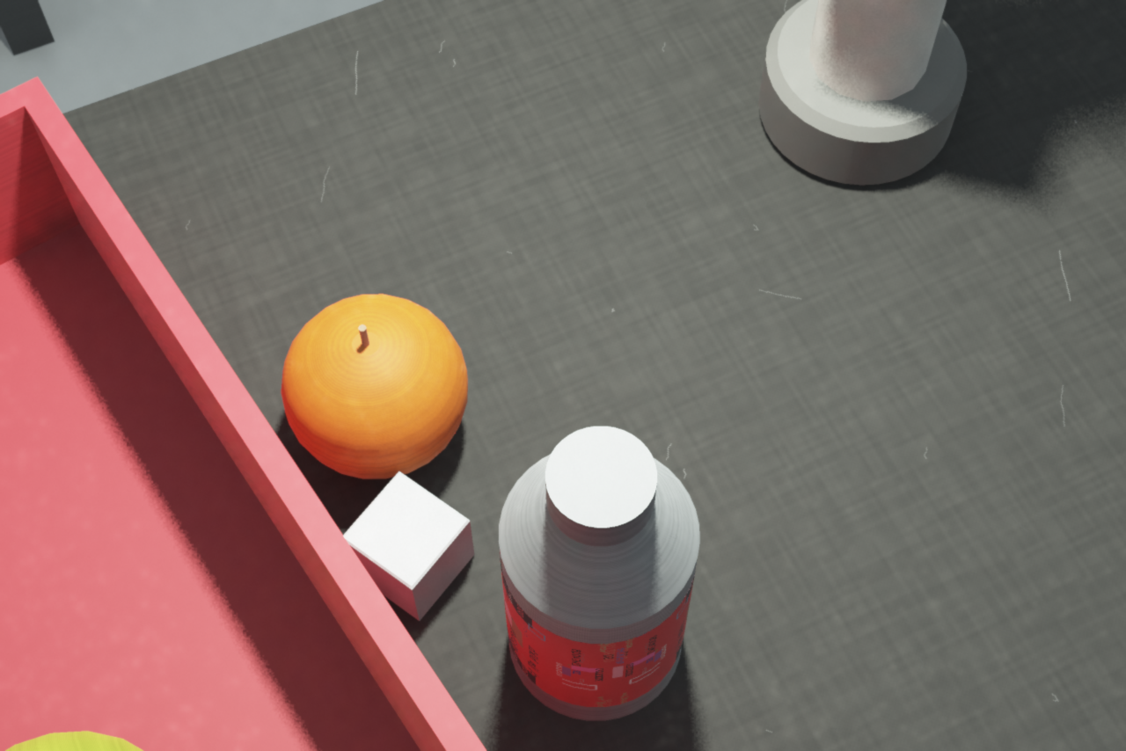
Please compute the straight-line distance between the bottle seen at (597, 574) and the spot at (632, 348).
=> 16.7 cm
How far is the spot at (292, 532) from me, looking through this camera?
=> 51.2 cm
Checking: how far is the block seen at (411, 544) from my camera right now?
=> 52.5 cm
